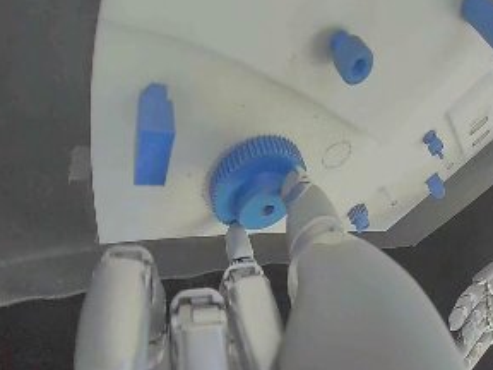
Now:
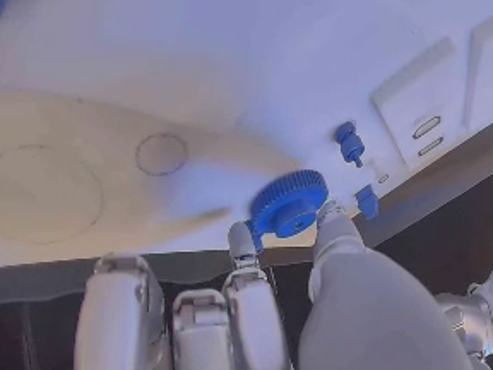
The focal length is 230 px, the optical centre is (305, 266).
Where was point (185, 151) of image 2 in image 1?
[348, 151]
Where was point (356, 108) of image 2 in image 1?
[435, 120]
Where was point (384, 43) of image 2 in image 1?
[456, 82]
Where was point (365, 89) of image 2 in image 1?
[444, 109]
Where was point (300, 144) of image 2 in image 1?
[404, 146]
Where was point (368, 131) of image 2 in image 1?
[443, 133]
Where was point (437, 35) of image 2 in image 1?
[483, 70]
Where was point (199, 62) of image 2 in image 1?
[386, 104]
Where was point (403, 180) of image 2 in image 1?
[460, 167]
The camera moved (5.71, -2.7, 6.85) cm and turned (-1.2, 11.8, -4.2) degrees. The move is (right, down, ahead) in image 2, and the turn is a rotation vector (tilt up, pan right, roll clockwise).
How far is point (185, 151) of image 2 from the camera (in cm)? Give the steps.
In image 1: (348, 151)
Lens distortion: too large to triangulate
Estimated depth ~ 9.1 cm
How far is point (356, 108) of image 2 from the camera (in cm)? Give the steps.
In image 1: (435, 120)
Lens distortion: too large to triangulate
Estimated depth ~ 11.5 cm
